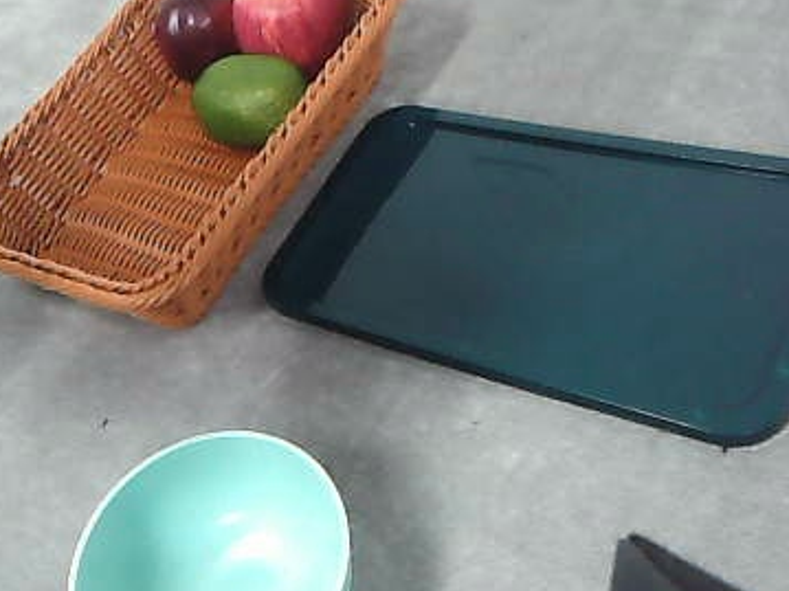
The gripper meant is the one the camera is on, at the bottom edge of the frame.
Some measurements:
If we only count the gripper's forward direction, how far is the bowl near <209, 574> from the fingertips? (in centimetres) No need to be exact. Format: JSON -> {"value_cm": 27}
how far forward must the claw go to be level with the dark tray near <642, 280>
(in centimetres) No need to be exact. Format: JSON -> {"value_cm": 35}
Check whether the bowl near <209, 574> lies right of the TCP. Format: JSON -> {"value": false}
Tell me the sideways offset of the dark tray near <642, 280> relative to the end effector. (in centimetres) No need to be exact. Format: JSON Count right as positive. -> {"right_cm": 19}
